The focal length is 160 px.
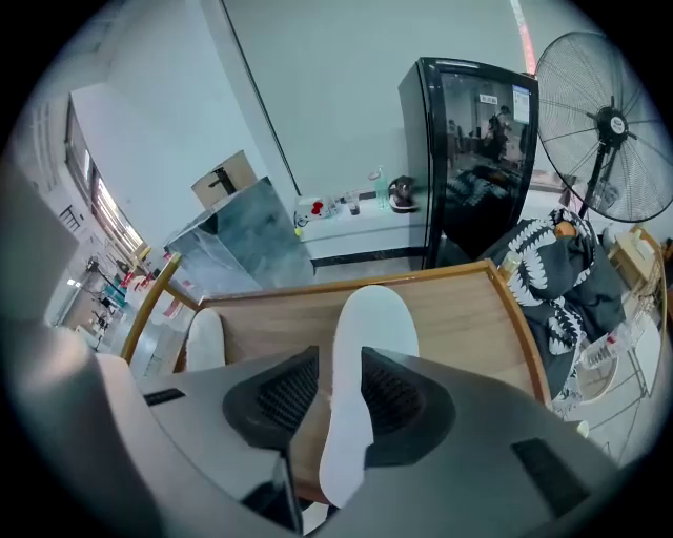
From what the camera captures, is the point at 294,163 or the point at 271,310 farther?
the point at 294,163

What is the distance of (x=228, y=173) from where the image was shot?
77.6 centimetres

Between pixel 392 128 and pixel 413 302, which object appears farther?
pixel 392 128

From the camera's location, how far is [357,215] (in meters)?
1.02

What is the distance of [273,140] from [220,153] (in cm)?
35.6

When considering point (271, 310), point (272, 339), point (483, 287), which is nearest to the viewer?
point (483, 287)

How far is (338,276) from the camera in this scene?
48.67 inches

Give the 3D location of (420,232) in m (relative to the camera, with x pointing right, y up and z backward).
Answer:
(0.382, 0.184, -0.697)

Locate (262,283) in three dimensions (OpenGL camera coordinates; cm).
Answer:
(-38.1, -5.9, -72.8)

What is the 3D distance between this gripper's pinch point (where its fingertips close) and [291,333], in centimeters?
15.7

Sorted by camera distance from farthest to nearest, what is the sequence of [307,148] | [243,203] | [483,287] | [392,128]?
[307,148], [392,128], [243,203], [483,287]

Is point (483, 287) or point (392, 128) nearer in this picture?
point (483, 287)

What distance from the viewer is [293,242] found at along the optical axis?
1054mm

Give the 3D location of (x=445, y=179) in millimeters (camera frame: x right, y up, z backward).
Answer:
(325, 285, -396)

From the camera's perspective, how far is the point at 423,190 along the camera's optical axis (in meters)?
0.54

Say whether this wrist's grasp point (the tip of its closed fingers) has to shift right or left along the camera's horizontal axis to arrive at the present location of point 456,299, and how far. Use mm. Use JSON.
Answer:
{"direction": "right", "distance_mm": 174}

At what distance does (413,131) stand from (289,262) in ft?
3.04

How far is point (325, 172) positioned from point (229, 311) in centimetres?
103.3

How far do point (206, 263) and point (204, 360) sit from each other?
1.963 ft

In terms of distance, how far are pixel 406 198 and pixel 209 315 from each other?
3.501 ft

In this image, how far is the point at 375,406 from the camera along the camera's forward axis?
3.29 inches

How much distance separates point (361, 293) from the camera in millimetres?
216

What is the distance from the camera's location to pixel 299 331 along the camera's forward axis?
0.24 metres

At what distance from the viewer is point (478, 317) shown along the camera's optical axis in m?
0.17

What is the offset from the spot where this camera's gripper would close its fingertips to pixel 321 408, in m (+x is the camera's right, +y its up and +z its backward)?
(-0.017, -0.120, -0.056)

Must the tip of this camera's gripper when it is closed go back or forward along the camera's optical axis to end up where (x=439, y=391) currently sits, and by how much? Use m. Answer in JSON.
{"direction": "back", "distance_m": 0.058}

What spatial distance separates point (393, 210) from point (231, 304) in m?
0.98
